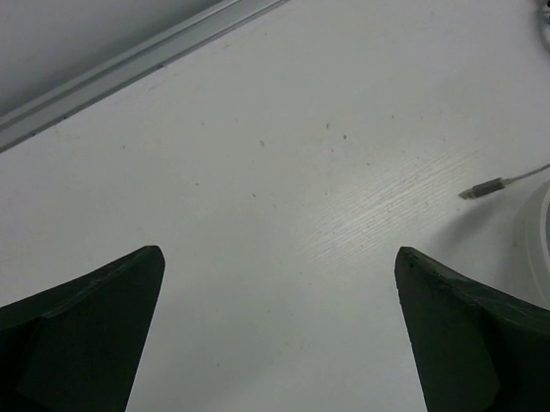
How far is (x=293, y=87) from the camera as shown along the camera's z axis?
51.6 centimetres

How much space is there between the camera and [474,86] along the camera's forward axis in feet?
1.664

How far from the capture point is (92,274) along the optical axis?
4.52 inches

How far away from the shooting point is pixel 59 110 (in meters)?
0.530

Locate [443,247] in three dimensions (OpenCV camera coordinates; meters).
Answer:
(0.211, 0.052, 0.474)

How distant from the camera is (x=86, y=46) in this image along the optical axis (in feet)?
1.724

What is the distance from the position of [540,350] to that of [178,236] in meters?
0.459

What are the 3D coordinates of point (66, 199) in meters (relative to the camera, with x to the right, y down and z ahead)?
(-0.264, -0.008, 0.501)

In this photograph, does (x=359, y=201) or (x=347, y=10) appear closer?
(x=359, y=201)

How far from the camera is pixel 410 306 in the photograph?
127 millimetres

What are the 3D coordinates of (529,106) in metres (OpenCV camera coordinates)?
(0.341, -0.133, 0.500)

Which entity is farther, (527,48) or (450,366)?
(527,48)

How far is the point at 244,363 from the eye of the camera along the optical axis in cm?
46.1

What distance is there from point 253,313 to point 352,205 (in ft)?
0.595

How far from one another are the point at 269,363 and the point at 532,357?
1.421 feet

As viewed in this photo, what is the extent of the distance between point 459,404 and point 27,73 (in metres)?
0.605

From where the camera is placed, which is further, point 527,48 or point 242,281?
point 527,48

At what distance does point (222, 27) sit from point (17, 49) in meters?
0.253

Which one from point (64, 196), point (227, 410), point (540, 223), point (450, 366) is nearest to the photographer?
point (450, 366)

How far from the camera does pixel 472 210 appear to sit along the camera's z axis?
480mm

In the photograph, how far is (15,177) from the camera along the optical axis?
1.667 feet

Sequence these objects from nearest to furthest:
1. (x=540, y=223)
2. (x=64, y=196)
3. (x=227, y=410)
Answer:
1. (x=540, y=223)
2. (x=227, y=410)
3. (x=64, y=196)

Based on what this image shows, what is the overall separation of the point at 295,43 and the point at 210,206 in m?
0.250
